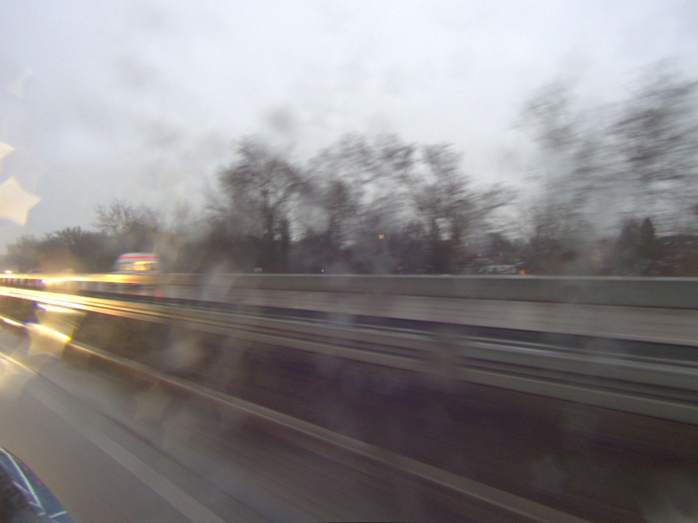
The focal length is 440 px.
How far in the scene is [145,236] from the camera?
49.4m

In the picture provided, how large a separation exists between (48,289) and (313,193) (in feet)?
65.2

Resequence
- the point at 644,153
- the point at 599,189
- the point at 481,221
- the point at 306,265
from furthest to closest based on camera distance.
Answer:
the point at 306,265 > the point at 481,221 > the point at 599,189 > the point at 644,153

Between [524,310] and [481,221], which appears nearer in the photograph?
[524,310]

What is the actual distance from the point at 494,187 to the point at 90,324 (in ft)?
87.1

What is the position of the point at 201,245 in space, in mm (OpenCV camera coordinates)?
(-14833, -1628, 44612)

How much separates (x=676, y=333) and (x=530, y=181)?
18533 millimetres

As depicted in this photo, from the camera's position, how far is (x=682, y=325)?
2716 mm

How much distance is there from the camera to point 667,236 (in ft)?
51.4

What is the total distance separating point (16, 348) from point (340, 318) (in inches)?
262

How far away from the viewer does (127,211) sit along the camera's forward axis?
5961 cm

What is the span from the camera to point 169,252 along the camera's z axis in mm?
48535

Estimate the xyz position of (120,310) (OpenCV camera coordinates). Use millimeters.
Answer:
(-4466, 937, 8728)

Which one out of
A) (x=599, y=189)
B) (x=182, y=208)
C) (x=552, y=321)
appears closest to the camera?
(x=552, y=321)

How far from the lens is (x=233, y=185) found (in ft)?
112

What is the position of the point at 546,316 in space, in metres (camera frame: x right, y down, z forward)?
(1.49, 0.40, 3.22)

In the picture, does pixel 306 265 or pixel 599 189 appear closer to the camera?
pixel 599 189

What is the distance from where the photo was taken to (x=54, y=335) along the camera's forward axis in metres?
9.30

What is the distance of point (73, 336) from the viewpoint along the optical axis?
922 cm

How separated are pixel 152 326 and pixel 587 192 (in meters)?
20.2

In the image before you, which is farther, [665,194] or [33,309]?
[665,194]

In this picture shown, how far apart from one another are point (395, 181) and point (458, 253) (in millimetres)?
6132

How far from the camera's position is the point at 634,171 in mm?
16062
